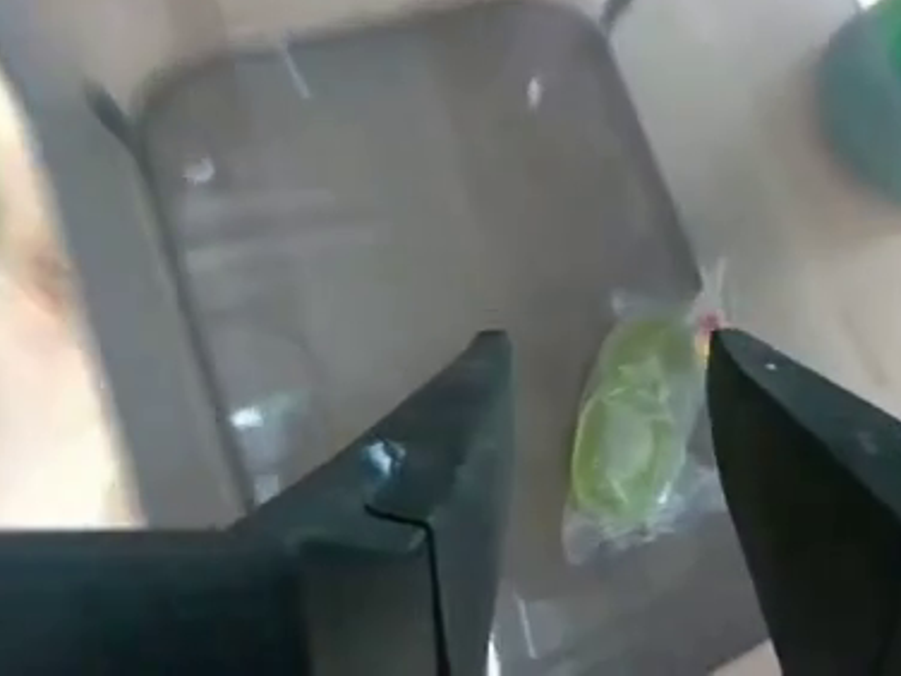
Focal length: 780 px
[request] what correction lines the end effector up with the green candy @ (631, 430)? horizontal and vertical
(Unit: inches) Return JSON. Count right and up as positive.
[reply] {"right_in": 0.2, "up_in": -1.8}
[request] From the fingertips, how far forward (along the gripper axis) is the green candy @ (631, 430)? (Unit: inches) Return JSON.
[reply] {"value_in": 2.0}
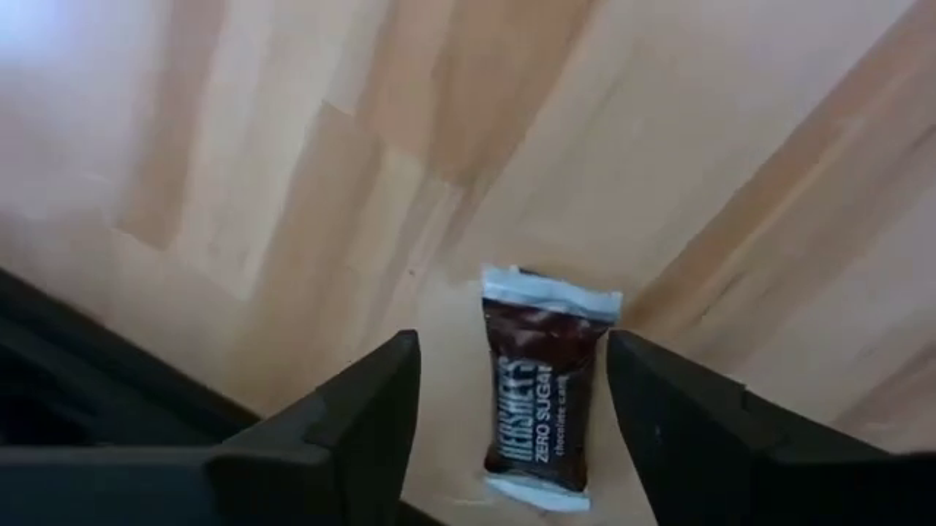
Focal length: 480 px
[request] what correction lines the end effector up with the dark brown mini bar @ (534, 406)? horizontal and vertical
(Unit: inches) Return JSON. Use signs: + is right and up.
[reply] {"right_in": 0.2, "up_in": -0.8}
